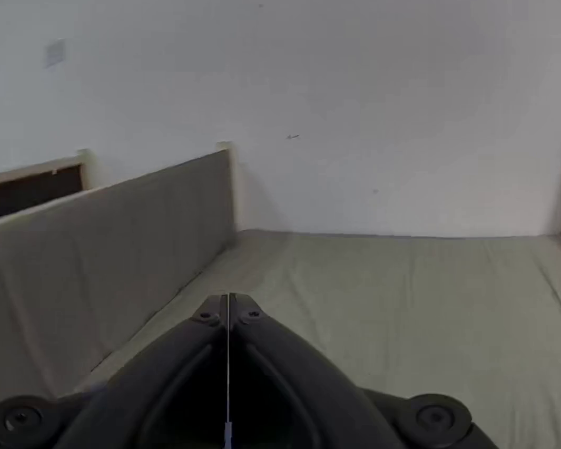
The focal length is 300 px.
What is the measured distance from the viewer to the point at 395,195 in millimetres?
1127

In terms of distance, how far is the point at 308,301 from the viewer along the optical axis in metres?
0.79

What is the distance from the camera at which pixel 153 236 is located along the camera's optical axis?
2.269 ft

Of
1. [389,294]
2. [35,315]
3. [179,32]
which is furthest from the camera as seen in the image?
[179,32]

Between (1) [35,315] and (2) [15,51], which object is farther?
(2) [15,51]

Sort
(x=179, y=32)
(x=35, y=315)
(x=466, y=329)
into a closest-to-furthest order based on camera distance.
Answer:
(x=35, y=315) < (x=466, y=329) < (x=179, y=32)

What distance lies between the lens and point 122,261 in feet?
1.92

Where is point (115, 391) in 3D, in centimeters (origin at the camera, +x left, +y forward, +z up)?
(3.7, 5.8, -4.2)

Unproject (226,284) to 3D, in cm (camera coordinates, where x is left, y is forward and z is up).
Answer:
(15.4, 87.3, -18.1)

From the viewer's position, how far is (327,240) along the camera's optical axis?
1168 millimetres

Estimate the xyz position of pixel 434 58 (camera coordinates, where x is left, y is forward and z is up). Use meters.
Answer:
(-0.596, 0.908, 0.569)

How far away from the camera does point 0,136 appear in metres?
1.53

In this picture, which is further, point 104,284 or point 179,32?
point 179,32

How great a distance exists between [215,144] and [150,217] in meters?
0.62

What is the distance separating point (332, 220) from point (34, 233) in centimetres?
104.1

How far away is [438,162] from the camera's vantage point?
104.5 cm

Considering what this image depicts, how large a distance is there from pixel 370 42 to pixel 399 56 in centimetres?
11.9

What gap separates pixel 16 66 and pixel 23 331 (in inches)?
82.16

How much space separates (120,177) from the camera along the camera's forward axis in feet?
4.50

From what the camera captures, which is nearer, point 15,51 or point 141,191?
point 141,191

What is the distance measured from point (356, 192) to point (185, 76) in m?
0.86

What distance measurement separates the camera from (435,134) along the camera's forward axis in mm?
1011

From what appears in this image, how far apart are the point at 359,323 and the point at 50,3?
7.317 ft
